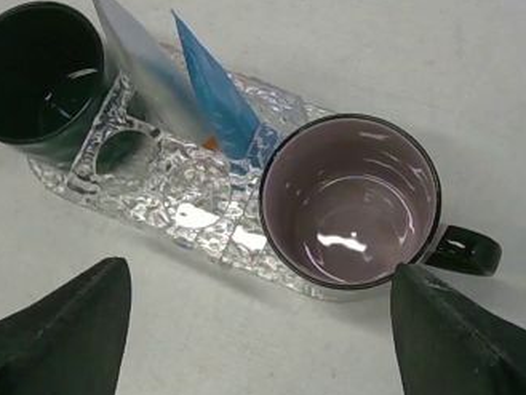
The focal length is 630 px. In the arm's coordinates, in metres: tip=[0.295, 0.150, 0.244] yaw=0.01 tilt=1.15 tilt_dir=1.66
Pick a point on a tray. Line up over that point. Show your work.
Tray: pixel (179, 191)
Spot straight below the gripper: (334, 336)
Offset right in the picture ≈ -0.086 m
Offset up in the picture ≈ 0.082 m
Picture right, in the arm's axes = (cos(yaw), sin(yaw)) = (cos(0.01), sin(0.01)) = (1.000, 0.010)
Picture up, in the arm's axes = (-sin(yaw), cos(yaw)) = (-0.010, 1.000)
Move = offset right × picture right + offset up × picture up = -0.086 × (1.000, 0.010) + 0.082 × (-0.010, 1.000) = (-0.087, 0.081) m
Goal = tip + move = (0.295, 0.150) + (-0.087, 0.081) = (0.208, 0.231) m
Length of the move = √((-0.087)² + 0.081²) = 0.119 m
Already lined up (within 0.02 m)? 0.119 ≥ 0.02, so no
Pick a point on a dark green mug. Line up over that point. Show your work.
Dark green mug: pixel (37, 72)
Spot straight below the gripper: (334, 336)
Offset right in the picture ≈ -0.190 m
Offset up in the picture ≈ 0.170 m
Picture right, in the arm's axes = (cos(yaw), sin(yaw)) = (cos(0.01), sin(0.01)) = (1.000, 0.010)
Picture up, in the arm's axes = (-sin(yaw), cos(yaw)) = (-0.010, 1.000)
Move = offset right × picture right + offset up × picture up = -0.190 × (1.000, 0.010) + 0.170 × (-0.010, 1.000) = (-0.192, 0.168) m
Goal = tip + move = (0.295, 0.150) + (-0.192, 0.168) = (0.103, 0.318) m
Length of the move = √((-0.192)² + 0.168²) = 0.255 m
Already lined up (within 0.02 m)? 0.255 ≥ 0.02, so no
